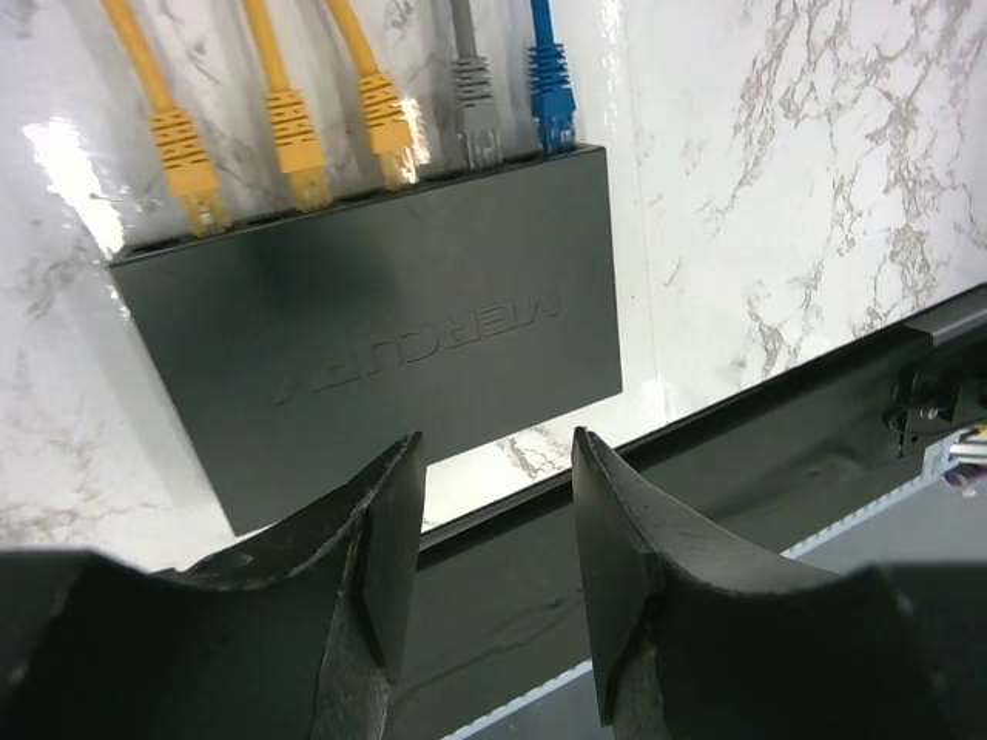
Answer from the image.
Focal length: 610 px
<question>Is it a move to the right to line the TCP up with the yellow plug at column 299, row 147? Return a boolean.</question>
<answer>False</answer>
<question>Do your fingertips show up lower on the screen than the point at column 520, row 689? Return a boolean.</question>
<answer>False.</answer>
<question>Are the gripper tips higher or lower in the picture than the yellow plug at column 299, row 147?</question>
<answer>Lower.</answer>
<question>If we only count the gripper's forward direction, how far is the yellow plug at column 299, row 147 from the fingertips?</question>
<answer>84 mm.</answer>
